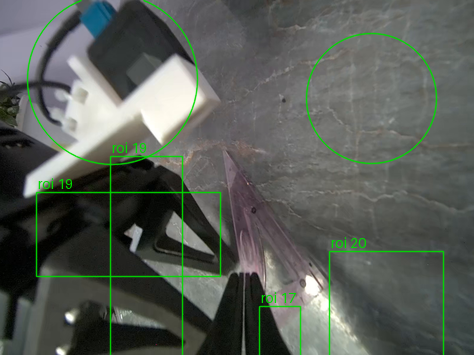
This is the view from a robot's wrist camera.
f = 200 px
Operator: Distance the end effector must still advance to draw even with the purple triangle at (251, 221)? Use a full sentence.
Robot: Along the tool axis, the purple triangle at (251, 221) sits beyond the tool tip by 0.054m.
